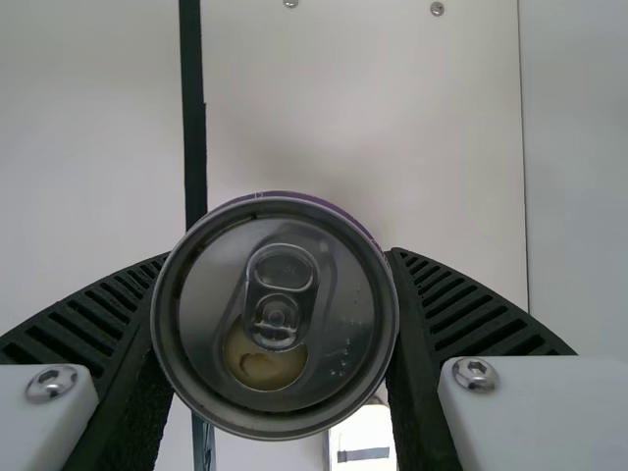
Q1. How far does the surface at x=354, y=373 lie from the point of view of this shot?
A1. The distance from the camera to the surface at x=354, y=373 is 3 inches.

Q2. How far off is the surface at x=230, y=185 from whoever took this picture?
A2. The surface at x=230, y=185 has a depth from the camera of 13 inches.

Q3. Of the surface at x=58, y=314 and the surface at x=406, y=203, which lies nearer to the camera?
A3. Out of the surface at x=58, y=314 and the surface at x=406, y=203, closest to the camera is the surface at x=58, y=314.

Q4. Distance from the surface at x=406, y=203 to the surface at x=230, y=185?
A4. The vector from the surface at x=230, y=185 to the surface at x=406, y=203 has a length of 6 inches.

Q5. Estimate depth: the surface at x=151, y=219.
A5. Along the camera's viewing axis, the surface at x=151, y=219 is 13 inches out.

